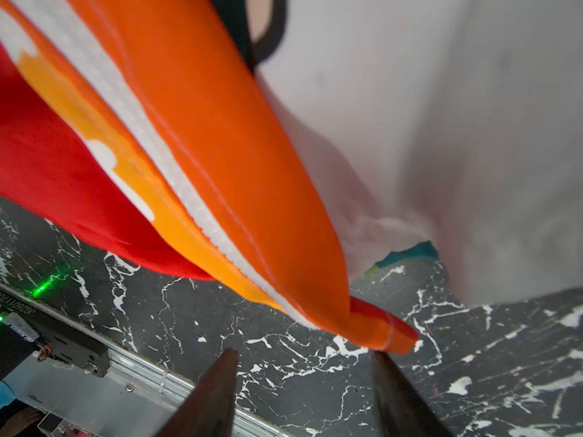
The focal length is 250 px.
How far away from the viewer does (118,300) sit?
20.2 centimetres

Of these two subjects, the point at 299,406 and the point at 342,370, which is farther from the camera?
the point at 299,406

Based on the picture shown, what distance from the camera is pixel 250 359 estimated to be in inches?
7.58

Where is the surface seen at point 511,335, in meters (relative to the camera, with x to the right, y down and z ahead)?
(0.106, 0.053, 0.111)

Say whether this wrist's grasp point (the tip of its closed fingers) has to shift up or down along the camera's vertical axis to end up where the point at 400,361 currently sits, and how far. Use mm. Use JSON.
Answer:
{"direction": "down", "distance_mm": 28}

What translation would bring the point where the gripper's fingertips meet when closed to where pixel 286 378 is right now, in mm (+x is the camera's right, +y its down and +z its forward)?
(-9, 66, 97)

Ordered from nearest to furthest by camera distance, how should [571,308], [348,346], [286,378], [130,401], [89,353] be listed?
[571,308]
[348,346]
[286,378]
[89,353]
[130,401]

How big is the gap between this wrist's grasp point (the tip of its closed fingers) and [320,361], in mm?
85

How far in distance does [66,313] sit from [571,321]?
370 millimetres

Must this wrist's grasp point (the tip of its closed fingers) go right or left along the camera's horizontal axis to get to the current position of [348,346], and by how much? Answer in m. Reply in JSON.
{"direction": "right", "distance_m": 0.030}

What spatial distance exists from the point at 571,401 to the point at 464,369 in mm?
55

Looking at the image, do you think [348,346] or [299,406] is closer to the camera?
[348,346]

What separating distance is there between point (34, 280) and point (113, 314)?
0.08 m

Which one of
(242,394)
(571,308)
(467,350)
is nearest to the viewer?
(571,308)

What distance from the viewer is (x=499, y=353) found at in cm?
11.9

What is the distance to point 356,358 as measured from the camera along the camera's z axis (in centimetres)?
15.4

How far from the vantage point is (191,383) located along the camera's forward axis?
0.25 meters

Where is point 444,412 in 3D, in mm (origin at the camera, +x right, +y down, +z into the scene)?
(102, 120, 156)

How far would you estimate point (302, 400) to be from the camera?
20.3 cm

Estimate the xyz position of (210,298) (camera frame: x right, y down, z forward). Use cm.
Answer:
(-5.4, 5.0, 16.6)

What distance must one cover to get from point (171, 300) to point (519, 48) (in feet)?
0.69

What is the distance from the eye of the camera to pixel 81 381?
32.6 centimetres

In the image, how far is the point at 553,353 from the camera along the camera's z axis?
0.359ft

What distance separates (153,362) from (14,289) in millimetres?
147

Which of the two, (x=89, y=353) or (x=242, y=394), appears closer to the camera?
(x=242, y=394)

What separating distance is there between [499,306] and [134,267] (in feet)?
0.70

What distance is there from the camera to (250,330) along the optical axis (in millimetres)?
171
